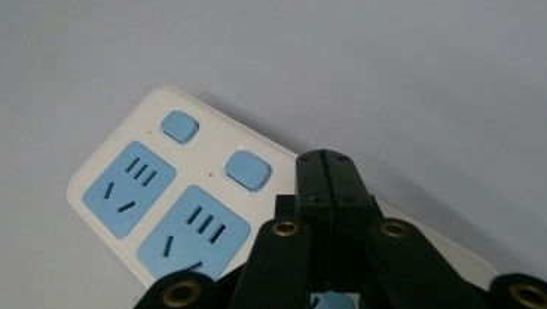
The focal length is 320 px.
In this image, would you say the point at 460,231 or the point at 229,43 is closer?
the point at 460,231

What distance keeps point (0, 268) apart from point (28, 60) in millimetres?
171

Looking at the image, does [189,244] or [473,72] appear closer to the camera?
[189,244]

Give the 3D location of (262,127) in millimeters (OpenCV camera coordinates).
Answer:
(-6, -14, 169)

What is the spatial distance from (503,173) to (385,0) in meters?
0.12

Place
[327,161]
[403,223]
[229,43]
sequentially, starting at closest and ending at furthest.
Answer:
[403,223] → [327,161] → [229,43]

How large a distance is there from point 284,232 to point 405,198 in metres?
0.08

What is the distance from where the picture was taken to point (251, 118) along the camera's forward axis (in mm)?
173

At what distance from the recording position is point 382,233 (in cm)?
6.7

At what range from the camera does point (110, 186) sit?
0.14 meters

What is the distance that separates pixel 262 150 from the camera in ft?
0.42

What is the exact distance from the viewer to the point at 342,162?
0.308 ft

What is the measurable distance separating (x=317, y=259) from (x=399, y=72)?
11.9 cm

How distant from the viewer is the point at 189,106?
149mm

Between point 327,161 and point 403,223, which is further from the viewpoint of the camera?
point 327,161

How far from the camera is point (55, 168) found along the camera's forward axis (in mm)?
200

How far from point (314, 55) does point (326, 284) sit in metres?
0.13

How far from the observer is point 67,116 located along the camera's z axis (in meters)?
0.22

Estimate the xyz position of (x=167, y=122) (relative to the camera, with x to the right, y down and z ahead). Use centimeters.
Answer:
(-4.8, -1.4, 14.7)

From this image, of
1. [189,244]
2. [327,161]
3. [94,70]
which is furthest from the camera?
[94,70]

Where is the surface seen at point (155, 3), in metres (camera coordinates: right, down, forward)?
(-0.090, -0.116, 0.251)

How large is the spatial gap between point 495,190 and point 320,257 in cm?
9.0

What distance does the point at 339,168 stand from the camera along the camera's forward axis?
0.09 metres
